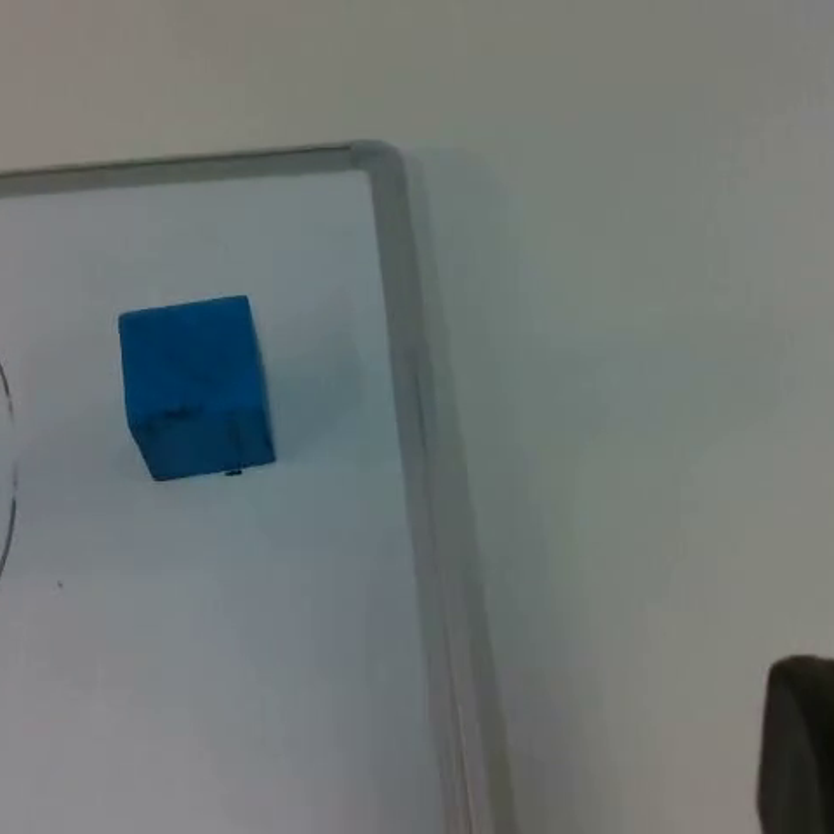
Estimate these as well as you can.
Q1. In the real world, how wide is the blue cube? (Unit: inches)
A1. 2

